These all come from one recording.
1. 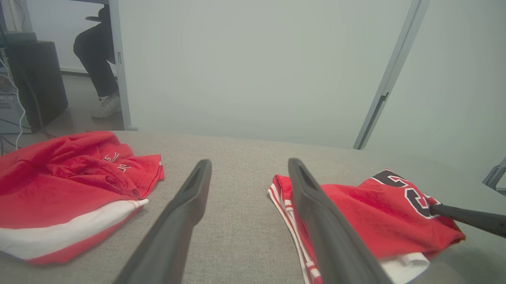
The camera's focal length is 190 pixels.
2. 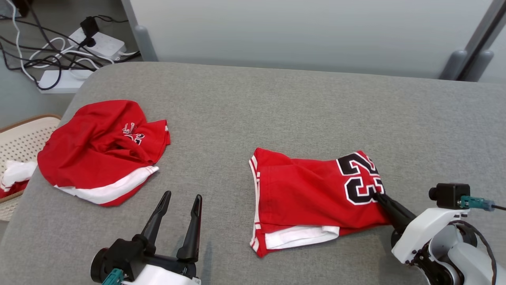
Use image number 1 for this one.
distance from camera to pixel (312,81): 75.1 cm
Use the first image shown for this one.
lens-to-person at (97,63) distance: 126.7 cm
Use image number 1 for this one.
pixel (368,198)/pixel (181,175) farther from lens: Pixel (181,175)
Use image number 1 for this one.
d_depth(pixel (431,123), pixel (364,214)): 65.5 cm
